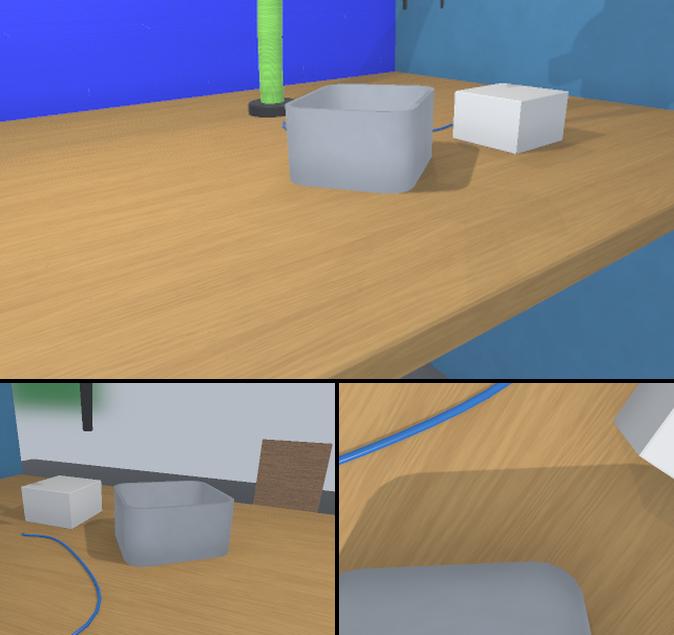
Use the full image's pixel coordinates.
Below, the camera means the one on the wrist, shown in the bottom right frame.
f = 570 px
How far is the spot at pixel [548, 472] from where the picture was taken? Approximately 10.9in
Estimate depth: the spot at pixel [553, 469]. Approximately 10.8in
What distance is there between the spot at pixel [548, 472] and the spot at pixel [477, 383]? Approximately 2.1in
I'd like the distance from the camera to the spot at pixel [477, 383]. Approximately 10.4in
